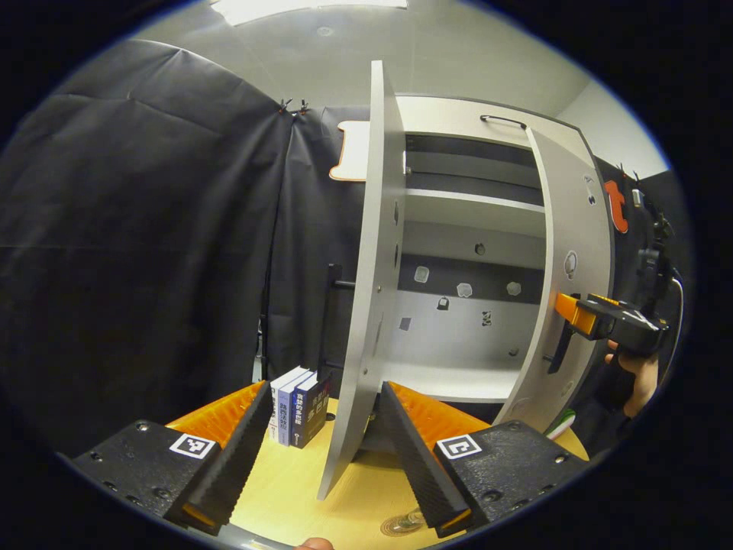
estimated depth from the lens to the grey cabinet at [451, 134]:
418 millimeters.
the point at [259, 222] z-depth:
689 millimeters.
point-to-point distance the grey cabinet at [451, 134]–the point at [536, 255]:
477 millimeters.
